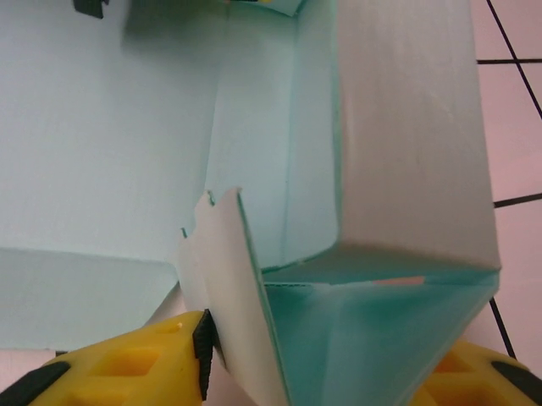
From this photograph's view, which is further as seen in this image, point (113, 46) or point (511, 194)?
point (511, 194)

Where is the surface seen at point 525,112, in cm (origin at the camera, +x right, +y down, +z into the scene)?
(17.4, -6.4, 22.7)

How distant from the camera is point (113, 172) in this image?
0.476ft

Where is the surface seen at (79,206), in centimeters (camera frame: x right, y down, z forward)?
(-8.0, 0.0, 13.8)

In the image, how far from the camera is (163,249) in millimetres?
141

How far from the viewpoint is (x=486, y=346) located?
168mm

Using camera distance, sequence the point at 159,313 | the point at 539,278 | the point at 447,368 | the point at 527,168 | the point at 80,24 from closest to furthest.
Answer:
the point at 447,368 → the point at 159,313 → the point at 80,24 → the point at 539,278 → the point at 527,168

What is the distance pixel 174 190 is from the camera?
150mm

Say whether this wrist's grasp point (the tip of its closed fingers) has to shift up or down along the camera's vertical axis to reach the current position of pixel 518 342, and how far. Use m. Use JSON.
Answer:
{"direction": "down", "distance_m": 0.037}

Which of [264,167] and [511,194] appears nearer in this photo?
[264,167]

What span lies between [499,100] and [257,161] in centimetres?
17.9

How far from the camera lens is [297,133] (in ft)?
0.55

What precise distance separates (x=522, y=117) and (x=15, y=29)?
29.7 cm

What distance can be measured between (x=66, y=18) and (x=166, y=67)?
5.2 cm

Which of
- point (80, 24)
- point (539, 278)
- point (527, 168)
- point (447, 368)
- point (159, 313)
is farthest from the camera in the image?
point (527, 168)

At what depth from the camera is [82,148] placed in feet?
0.47

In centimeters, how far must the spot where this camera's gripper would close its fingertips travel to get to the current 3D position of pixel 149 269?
6.9

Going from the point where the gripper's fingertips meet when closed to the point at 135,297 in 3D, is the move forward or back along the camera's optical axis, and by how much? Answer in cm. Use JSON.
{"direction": "forward", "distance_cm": 4.1}

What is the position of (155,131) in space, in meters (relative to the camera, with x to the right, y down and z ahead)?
(-0.054, -0.035, 0.155)

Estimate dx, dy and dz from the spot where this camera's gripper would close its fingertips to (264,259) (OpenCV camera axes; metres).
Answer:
(-0.005, -0.011, 0.058)

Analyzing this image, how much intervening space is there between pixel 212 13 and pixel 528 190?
0.712ft

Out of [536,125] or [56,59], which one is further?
[536,125]

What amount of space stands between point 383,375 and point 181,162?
123 mm

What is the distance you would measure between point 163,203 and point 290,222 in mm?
58

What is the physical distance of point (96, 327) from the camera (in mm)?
127

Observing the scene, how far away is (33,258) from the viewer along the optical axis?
128mm

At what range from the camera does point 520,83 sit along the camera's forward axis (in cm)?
23.4
